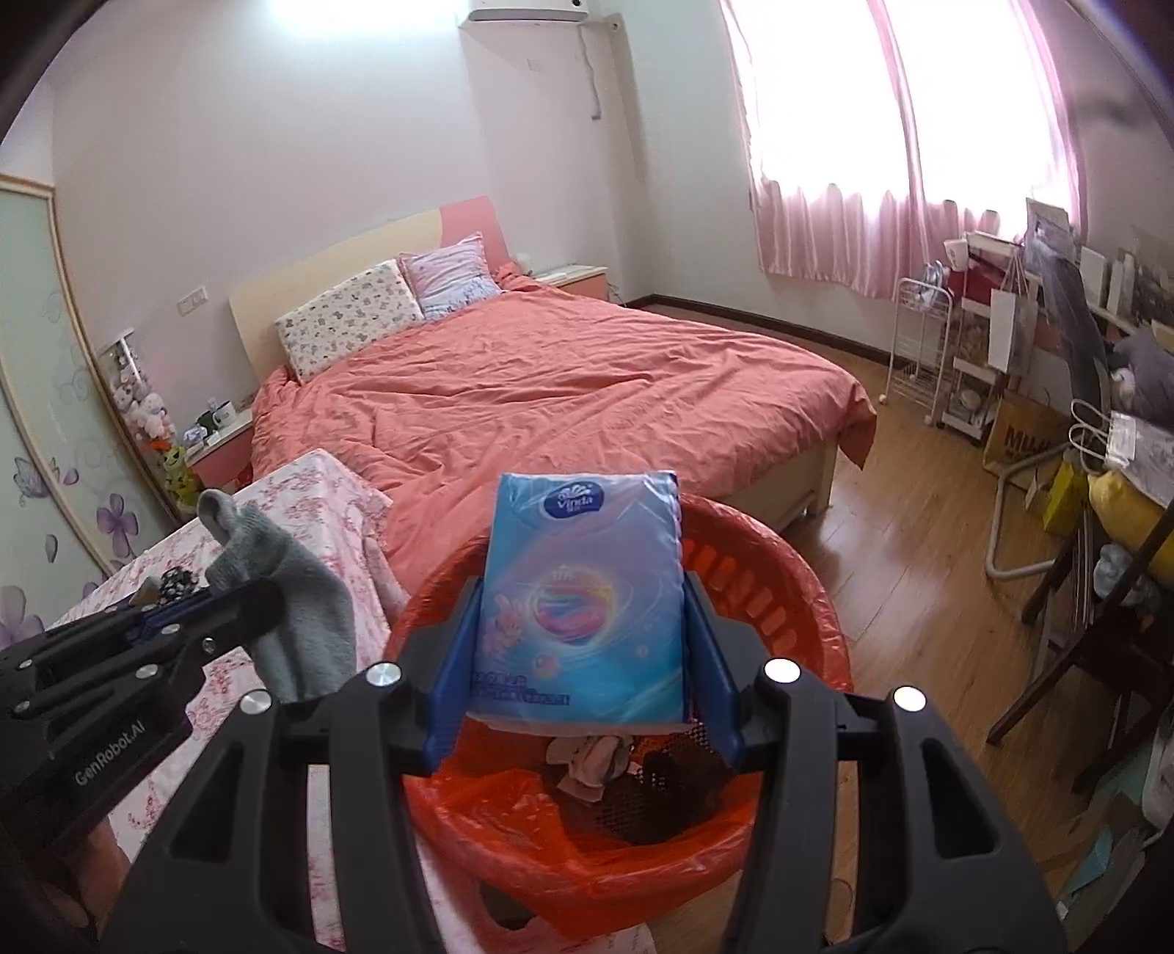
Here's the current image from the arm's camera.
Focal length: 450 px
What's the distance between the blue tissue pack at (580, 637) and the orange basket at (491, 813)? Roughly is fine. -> 19 cm
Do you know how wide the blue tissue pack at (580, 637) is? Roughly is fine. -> 5 cm
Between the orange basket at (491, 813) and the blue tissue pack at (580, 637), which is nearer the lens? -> the blue tissue pack
